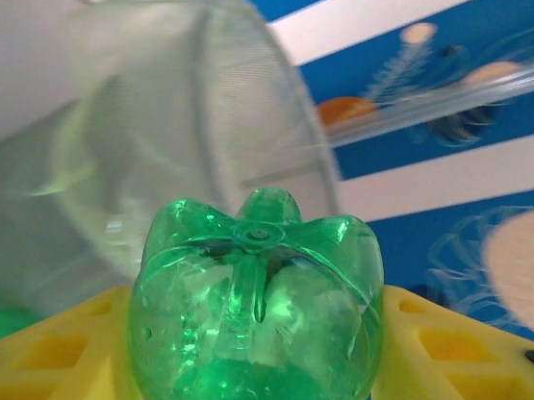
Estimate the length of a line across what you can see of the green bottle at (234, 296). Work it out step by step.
Real size: about 5.4 cm
Edges: (132, 296), (380, 296)
Size in the image = 380 - 132 = 248 px
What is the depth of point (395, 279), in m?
0.792
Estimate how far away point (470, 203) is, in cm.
77.8
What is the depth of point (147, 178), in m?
0.198
